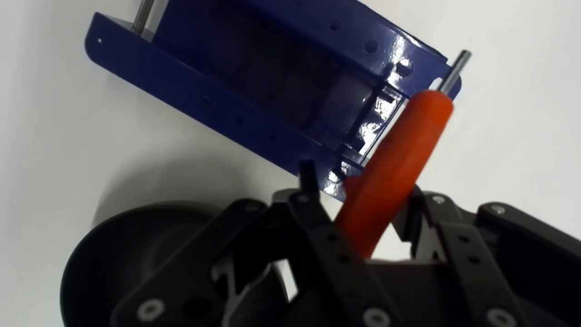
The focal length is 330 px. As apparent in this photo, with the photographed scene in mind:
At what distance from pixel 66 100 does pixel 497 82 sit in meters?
0.32

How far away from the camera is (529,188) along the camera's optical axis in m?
0.25

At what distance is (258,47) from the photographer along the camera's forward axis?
0.24 metres

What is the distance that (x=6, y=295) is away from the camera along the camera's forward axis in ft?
1.00

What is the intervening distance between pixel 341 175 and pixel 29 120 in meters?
0.25

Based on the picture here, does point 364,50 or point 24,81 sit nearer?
point 364,50

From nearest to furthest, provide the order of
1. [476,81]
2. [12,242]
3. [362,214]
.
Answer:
[362,214]
[476,81]
[12,242]

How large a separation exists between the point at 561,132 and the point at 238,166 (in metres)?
0.24

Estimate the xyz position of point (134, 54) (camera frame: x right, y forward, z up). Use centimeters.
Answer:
(-9.3, 19.7, 6.5)

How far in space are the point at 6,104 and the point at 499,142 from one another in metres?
0.38

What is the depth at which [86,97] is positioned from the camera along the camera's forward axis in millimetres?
254

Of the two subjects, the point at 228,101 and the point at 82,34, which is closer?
the point at 228,101

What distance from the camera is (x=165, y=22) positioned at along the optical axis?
0.23 m

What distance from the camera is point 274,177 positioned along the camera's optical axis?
26.3 cm

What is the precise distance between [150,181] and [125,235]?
45 mm

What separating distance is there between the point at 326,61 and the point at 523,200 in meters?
0.18

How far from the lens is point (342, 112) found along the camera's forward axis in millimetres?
241

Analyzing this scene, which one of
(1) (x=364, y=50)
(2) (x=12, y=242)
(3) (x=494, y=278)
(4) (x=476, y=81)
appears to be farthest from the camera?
(2) (x=12, y=242)

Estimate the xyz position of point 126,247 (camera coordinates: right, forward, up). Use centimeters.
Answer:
(-13.4, 27.0, -6.7)

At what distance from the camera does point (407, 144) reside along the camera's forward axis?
0.424 feet

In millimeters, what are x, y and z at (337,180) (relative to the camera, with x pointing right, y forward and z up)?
(27, 203, -9)

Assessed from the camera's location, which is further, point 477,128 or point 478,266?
point 477,128

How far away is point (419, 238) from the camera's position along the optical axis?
12.3 centimetres
